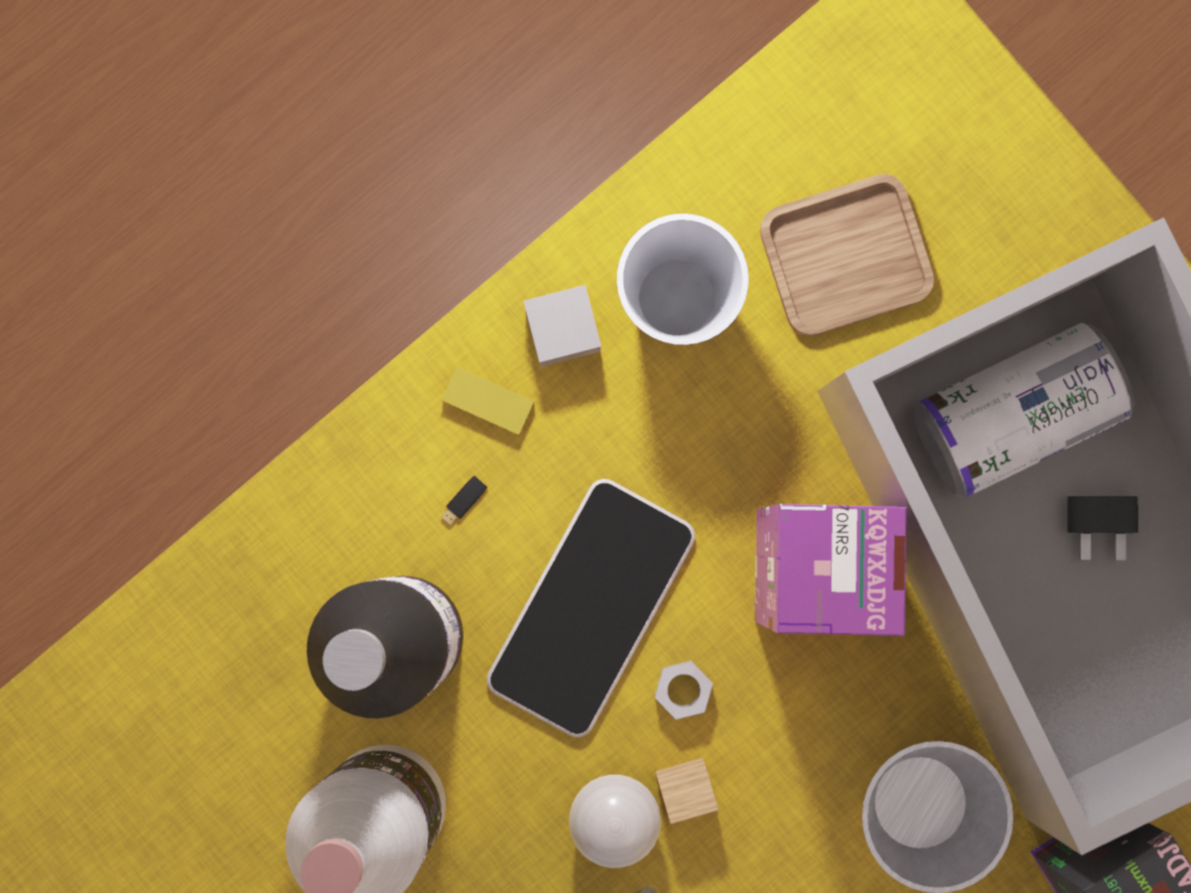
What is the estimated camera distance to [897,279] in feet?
4.833

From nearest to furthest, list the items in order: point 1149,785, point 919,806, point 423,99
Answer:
point 1149,785 < point 919,806 < point 423,99

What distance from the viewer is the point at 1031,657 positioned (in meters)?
1.463

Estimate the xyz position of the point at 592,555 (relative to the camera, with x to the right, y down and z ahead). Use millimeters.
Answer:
(-2, 68, 1461)

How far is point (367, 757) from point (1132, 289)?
0.537 m

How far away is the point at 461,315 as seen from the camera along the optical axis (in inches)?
58.11

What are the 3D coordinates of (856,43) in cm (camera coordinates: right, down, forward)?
(16.7, -25.8, 148.2)

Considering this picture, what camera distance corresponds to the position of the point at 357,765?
1330 millimetres

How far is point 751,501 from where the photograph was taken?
4.825 ft

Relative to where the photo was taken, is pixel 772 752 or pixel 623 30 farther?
pixel 623 30

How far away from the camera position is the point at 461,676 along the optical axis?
1.467 metres

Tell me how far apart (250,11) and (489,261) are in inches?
14.07

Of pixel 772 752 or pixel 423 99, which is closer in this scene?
pixel 772 752

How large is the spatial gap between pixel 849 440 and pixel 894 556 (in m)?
0.164

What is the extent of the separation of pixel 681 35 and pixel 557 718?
110.8 centimetres

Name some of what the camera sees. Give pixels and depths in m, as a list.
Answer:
- can (1024, 409): 1.404 m
- cube (687, 790): 1.433 m

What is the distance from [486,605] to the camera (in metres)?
1.468

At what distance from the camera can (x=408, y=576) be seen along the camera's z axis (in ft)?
4.737
